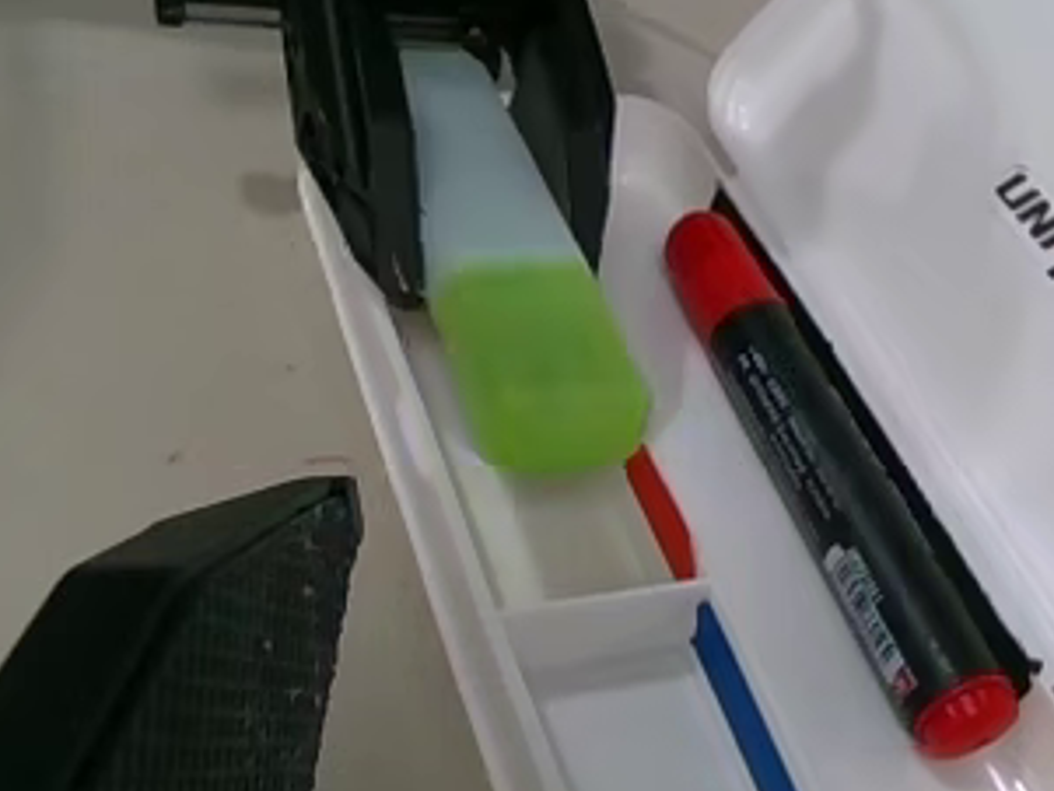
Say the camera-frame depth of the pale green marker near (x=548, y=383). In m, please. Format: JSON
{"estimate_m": 0.23}
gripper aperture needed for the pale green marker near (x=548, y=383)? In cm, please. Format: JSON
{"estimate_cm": 3}
